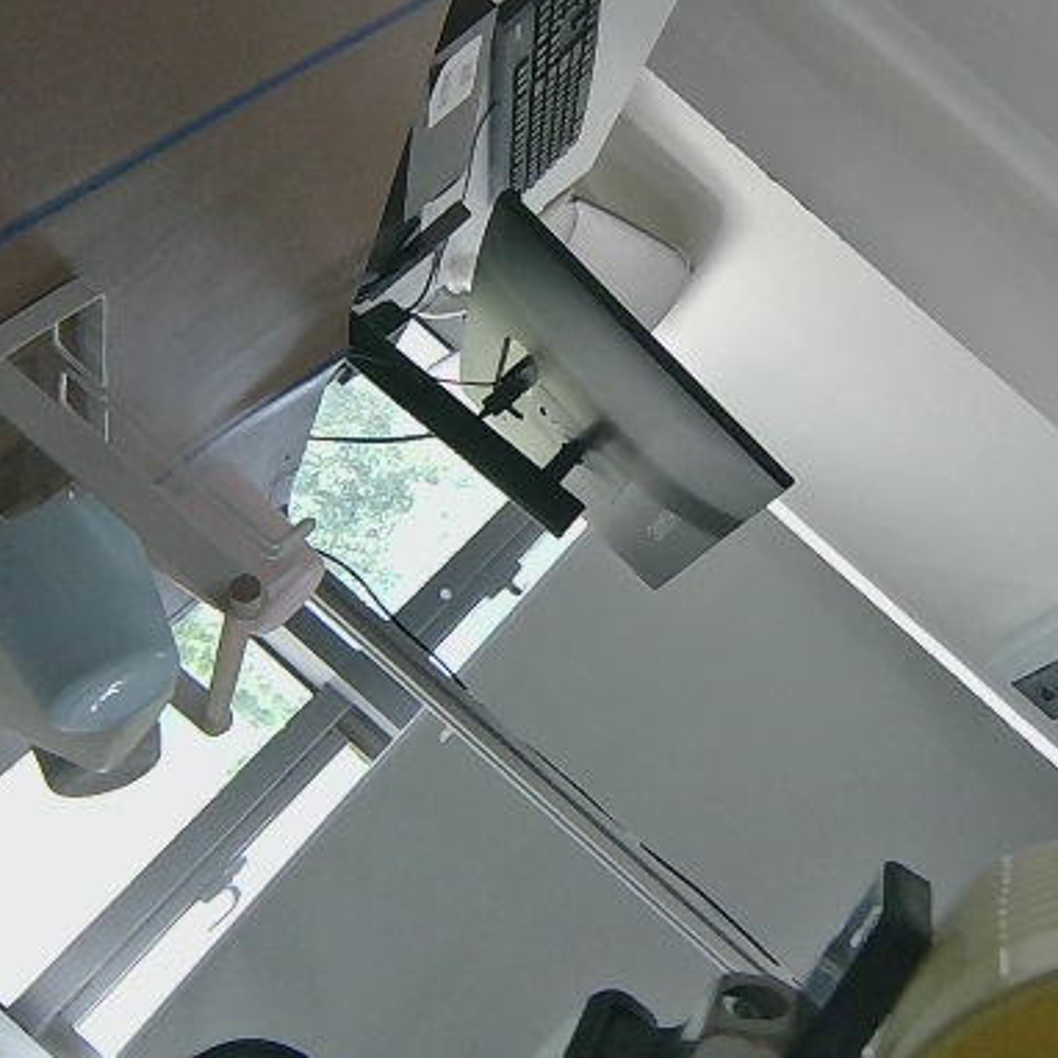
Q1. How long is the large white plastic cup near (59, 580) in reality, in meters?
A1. 0.100

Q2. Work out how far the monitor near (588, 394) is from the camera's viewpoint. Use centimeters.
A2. 110.4

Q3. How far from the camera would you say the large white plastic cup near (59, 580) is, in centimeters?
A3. 55.6

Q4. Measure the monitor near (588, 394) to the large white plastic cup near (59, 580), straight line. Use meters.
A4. 0.583

